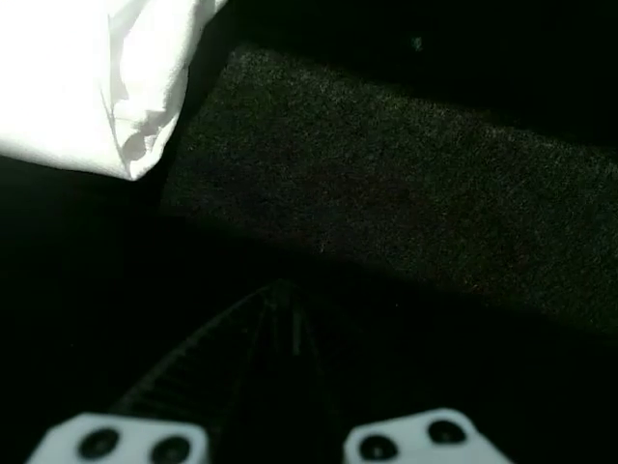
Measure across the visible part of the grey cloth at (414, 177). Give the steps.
Physical span ≈ 7.7 cm
Endpoints: (388, 270), (435, 104)
Span in pixels = √((435 - 388)² + (270 - 104)²) = 173 px
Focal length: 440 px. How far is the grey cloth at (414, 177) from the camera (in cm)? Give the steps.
Distance = focal length · physical span / span in pixels = 440 · 7.7 / 173 = 19.6 cm
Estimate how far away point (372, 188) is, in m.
0.20
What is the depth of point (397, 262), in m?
0.20
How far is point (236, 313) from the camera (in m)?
0.12
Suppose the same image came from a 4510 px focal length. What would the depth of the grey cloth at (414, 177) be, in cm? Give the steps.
Distance = focal length · physical span / span in pixels = 4510 · 7.7 / 173 = 200.7 cm
